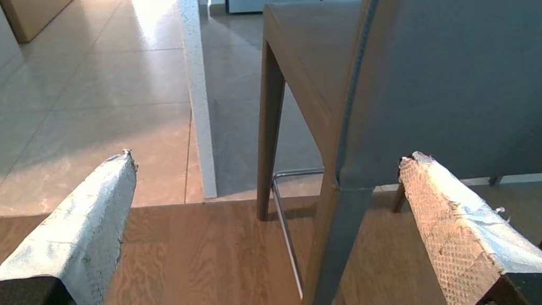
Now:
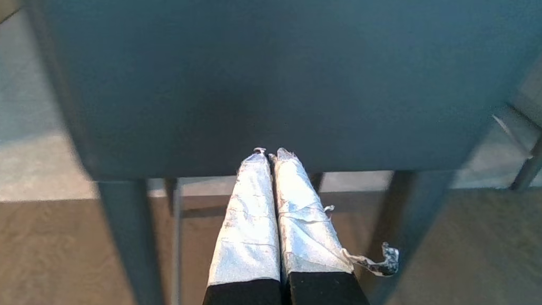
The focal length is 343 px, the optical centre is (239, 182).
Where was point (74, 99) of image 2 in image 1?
[387, 105]
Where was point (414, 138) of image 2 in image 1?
out of view
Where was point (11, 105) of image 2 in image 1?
[70, 114]
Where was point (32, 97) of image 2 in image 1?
[89, 105]
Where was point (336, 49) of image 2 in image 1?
out of view
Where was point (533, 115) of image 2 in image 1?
out of view
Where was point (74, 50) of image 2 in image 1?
[420, 55]
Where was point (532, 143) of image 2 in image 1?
out of view
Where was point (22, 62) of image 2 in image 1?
[70, 70]
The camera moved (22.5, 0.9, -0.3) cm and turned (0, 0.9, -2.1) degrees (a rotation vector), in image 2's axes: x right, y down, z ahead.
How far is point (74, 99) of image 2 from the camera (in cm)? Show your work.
Same point in image 1: (387, 105)
Lens distortion: small
Without the rotation = (387, 105) rotated by (0, -0.9, 2.1) degrees = (383, 111)
Shift in x = 383 - 74 = 309 px
Pixels from centre = 383 - 239 = 144 px
Depth = (focal length * move right - pixels from centre * move ahead) / shift = (343 * 22.5 - 144 * (-0.3)) / 309 = (7717.5 - (-43.2)) / 309 = 7760.7 / 309 = 25.1 cm
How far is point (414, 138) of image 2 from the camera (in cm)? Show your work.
Same point in image 1: out of view, so can't triangulate
Estimated depth ≈ 29.3 cm
